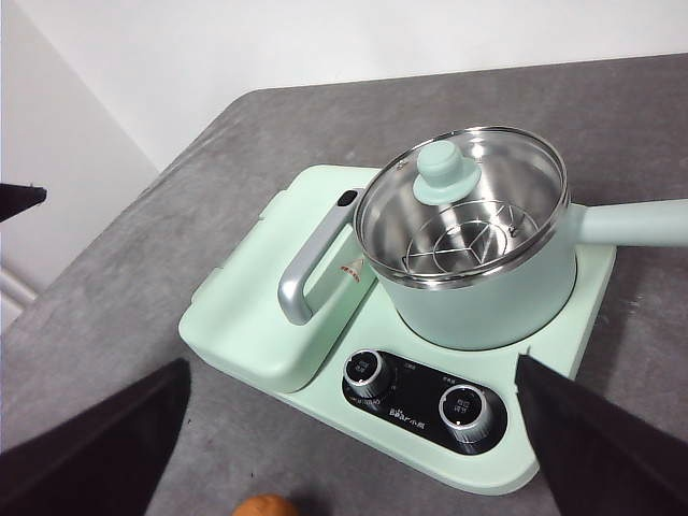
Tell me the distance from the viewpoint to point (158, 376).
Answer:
0.109 metres
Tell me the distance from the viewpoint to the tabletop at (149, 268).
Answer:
0.738 metres
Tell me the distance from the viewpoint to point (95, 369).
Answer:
0.628 metres
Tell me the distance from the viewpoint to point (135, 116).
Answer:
1.418 metres
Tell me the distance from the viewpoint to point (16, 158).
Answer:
1.297 metres
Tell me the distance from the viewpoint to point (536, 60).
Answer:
0.688 metres
